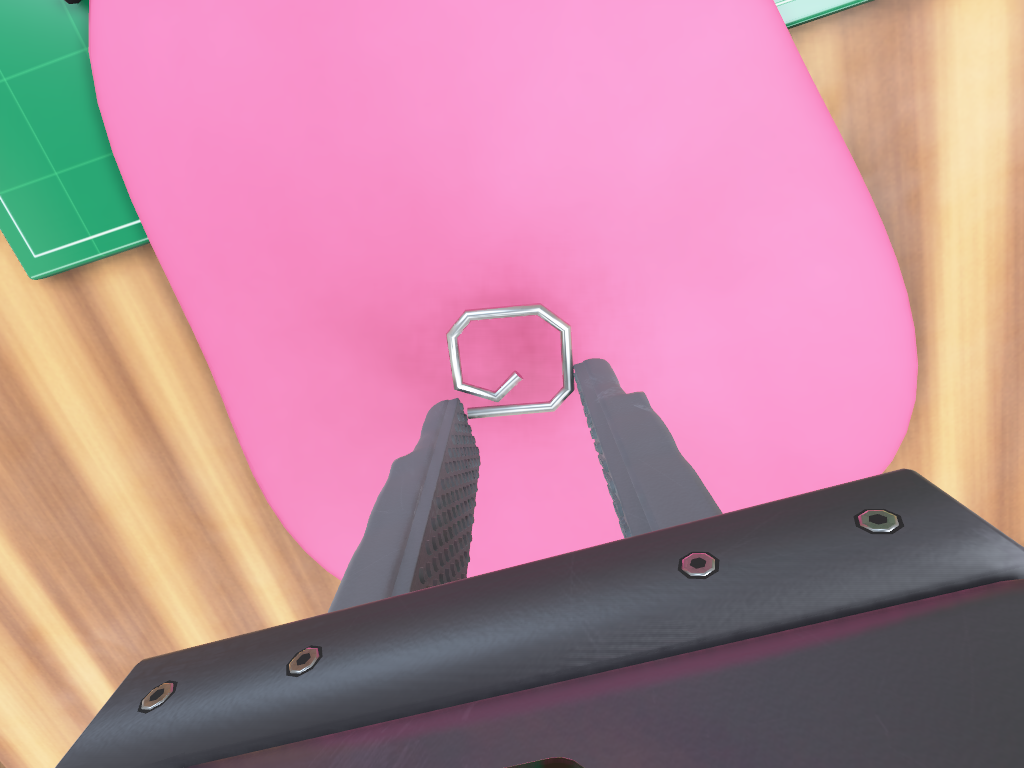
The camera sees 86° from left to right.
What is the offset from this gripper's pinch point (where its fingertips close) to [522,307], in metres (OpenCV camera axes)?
(-0.001, -0.033, -0.015)

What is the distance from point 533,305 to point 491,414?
39 mm

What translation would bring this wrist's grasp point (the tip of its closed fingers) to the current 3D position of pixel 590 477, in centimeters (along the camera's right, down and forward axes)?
(2.9, 3.0, 4.7)

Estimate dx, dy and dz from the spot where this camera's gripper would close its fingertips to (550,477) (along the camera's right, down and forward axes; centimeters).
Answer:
(1.2, 3.0, 4.8)

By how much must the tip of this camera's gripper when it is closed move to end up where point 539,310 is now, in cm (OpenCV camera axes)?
(0.4, -3.2, -1.5)

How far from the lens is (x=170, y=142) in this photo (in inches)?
7.60

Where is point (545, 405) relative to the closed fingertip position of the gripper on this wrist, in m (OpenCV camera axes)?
(0.007, -0.003, -0.004)

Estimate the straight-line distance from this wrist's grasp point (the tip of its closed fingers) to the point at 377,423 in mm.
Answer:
76

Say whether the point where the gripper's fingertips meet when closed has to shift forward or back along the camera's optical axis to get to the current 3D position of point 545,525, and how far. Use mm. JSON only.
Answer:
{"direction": "forward", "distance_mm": 60}

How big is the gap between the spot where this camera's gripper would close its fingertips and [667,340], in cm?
6.6

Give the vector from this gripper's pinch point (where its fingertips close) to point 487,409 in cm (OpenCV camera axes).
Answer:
(-1.3, -0.1, -0.4)

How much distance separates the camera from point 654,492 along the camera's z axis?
99 millimetres

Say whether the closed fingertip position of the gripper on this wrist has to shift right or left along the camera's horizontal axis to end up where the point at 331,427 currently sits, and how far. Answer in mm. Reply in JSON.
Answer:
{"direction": "left", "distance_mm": 81}

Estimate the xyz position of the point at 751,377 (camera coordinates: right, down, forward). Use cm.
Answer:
(9.6, -0.3, 22.1)

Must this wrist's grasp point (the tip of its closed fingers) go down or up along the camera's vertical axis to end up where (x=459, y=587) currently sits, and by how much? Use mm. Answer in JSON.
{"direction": "down", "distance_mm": 18}

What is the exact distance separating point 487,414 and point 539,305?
0.131 feet

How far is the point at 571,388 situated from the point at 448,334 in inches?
1.70

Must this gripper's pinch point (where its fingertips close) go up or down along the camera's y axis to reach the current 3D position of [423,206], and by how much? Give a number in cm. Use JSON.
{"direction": "up", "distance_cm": 7.2}

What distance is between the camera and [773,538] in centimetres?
6.5

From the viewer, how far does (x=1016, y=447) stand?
26.0 centimetres
